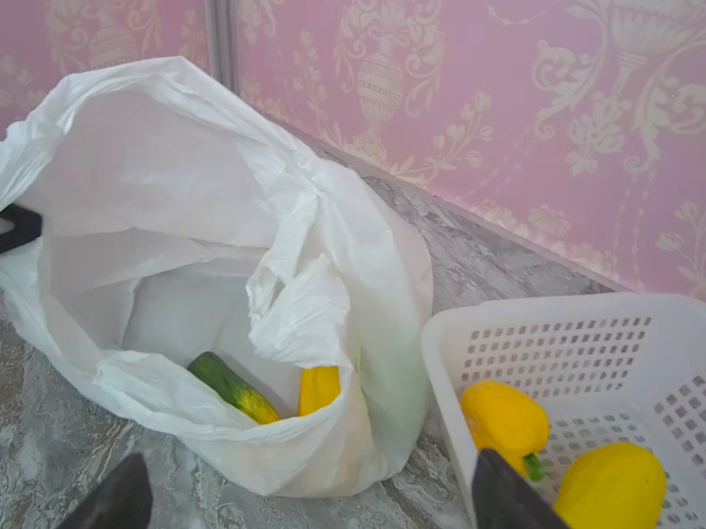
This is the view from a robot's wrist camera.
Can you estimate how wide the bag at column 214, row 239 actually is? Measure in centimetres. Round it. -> 23 cm
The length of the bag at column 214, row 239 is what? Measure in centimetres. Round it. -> 34 cm
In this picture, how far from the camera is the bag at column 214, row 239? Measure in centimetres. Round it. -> 41 cm
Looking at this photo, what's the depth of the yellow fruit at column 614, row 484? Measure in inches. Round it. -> 12 in
